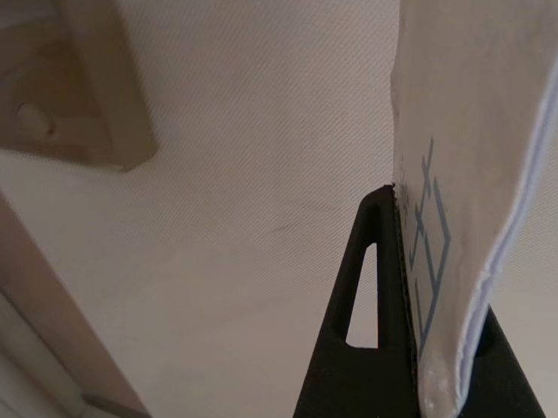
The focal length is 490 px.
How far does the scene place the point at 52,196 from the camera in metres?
0.287

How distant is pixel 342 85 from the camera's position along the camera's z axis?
171 millimetres

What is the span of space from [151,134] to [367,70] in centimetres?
10.1

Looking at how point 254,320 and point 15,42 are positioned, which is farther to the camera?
point 254,320

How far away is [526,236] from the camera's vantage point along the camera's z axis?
0.190 meters

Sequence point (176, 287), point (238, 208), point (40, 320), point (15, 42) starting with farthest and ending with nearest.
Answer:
1. point (40, 320)
2. point (176, 287)
3. point (238, 208)
4. point (15, 42)

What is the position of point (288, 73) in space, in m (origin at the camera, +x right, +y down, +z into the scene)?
(0.004, -0.049, 0.176)

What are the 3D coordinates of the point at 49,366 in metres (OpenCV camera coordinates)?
(-0.414, 0.290, 0.929)

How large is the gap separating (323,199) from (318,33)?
0.254 ft

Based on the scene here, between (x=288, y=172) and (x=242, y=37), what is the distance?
6.1 cm

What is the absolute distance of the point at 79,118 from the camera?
7.73 inches

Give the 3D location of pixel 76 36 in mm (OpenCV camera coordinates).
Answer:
(-66, -57, 172)

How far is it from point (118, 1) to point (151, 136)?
0.057 meters

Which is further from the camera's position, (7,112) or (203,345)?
(203,345)

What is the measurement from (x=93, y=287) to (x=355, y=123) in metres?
0.255

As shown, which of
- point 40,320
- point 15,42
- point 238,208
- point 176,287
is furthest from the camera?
point 40,320

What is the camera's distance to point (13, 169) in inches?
11.02

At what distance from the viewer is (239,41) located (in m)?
0.174

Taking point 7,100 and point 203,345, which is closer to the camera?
point 7,100

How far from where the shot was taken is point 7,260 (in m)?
0.718

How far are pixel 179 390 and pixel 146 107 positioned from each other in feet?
1.108

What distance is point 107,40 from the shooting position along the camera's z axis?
7.16 inches

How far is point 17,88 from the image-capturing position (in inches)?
7.67
